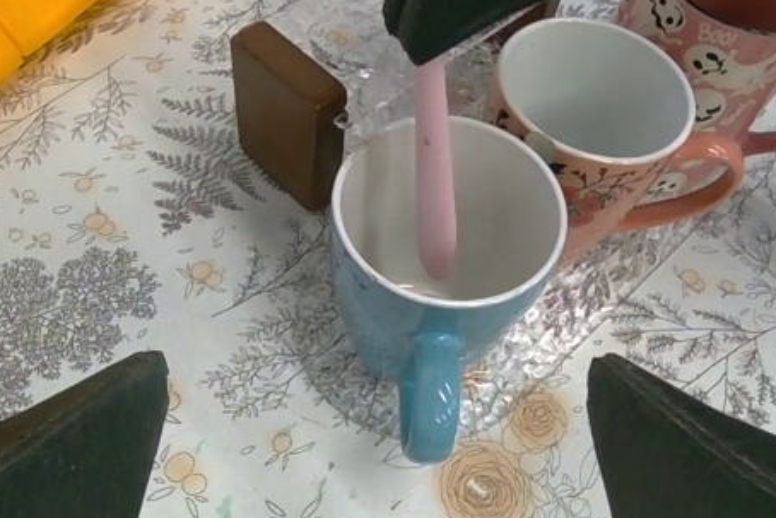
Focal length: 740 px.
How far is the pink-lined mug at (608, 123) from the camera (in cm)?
34.3
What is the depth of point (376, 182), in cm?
27.9
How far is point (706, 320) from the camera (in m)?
0.373
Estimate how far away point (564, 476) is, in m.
0.323
